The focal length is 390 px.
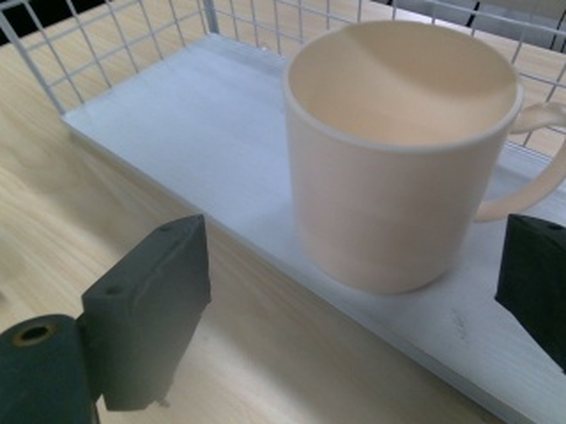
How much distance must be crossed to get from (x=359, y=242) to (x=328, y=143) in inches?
1.88

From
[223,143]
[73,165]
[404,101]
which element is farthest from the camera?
[73,165]

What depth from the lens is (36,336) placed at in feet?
0.215

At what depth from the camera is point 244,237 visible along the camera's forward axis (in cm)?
20.7

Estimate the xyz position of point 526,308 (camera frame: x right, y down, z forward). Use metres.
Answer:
(0.057, 0.023, 0.084)

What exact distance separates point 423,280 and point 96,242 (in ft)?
0.604

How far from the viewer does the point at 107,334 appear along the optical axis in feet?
0.222

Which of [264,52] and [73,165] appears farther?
[264,52]

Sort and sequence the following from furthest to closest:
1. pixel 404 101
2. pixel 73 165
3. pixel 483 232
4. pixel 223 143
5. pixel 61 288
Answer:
pixel 73 165, pixel 223 143, pixel 61 288, pixel 483 232, pixel 404 101

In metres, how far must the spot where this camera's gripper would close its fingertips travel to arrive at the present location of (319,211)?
0.037

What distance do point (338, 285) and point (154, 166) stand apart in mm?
141

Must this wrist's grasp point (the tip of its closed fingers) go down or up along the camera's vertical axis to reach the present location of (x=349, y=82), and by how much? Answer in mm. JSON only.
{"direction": "up", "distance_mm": 62}

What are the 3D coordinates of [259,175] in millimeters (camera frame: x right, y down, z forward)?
(-14, -22, 235)

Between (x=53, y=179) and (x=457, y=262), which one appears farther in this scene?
(x=53, y=179)

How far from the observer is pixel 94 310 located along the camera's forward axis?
67 millimetres

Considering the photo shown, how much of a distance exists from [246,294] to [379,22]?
0.142 meters

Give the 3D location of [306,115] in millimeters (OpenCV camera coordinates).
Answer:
(8, -30, 118)

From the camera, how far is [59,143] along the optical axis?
0.298 metres

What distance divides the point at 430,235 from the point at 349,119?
0.065 m

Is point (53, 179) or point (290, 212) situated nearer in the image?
point (290, 212)

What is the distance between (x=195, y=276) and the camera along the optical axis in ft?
0.300

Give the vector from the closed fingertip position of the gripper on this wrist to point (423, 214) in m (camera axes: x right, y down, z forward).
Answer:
(0.028, -0.005, 0.016)

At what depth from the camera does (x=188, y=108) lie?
28.7 cm

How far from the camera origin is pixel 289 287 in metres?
0.202

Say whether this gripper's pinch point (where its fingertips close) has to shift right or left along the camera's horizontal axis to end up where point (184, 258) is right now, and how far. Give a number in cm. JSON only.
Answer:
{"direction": "left", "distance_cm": 4.1}

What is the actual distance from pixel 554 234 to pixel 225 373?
0.148m

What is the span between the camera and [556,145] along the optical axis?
238 millimetres
